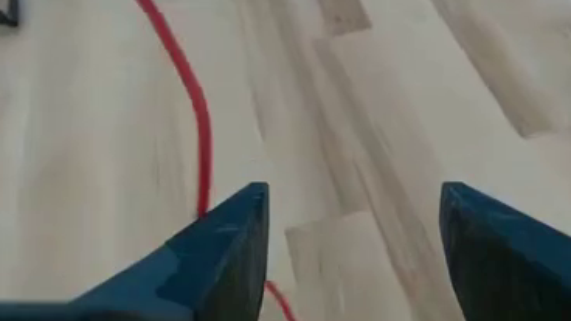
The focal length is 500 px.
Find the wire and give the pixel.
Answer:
[197,107]

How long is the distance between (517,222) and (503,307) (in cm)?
1.4

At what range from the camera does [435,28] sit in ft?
1.047

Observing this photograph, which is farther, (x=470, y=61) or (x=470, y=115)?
(x=470, y=61)

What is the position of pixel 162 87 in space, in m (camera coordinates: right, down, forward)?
(-0.076, -0.046, 0.314)

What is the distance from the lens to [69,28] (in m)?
0.356

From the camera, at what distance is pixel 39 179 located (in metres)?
0.284

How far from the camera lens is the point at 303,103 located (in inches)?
11.62

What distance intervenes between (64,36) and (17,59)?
0.033m

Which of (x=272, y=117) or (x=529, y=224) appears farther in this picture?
(x=272, y=117)

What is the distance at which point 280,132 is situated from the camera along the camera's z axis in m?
0.285

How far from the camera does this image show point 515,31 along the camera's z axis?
311 millimetres

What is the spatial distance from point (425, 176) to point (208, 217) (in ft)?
0.630

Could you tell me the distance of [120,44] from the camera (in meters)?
0.341

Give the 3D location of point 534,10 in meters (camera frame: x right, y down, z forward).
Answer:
(0.168, -0.101, 0.320)

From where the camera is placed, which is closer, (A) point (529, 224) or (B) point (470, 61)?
(A) point (529, 224)

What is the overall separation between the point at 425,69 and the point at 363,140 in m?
0.067

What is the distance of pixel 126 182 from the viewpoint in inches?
10.89
